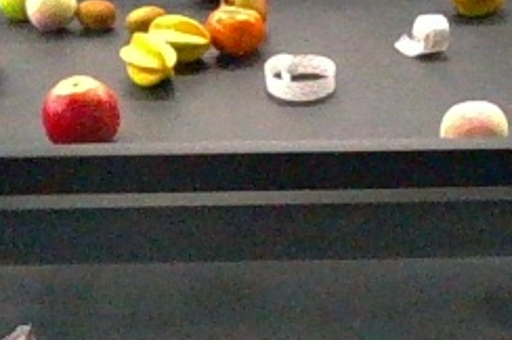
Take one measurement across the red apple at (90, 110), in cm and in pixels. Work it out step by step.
True size ≈ 9.1 cm
Endpoints: (43, 110), (118, 110)
Size in the image = 118 − 43 = 75 px
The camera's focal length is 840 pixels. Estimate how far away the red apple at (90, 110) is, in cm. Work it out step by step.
Distance = focal length × true size ÷ size in the image = 840 × 9.1 ÷ 75 = 101.9 cm
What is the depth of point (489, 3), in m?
1.373
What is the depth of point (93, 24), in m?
1.382
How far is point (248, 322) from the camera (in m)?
0.760
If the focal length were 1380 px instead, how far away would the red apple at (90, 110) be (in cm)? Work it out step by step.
Distance = focal length × true size ÷ size in the image = 1380 × 9.1 ÷ 75 = 167.4 cm
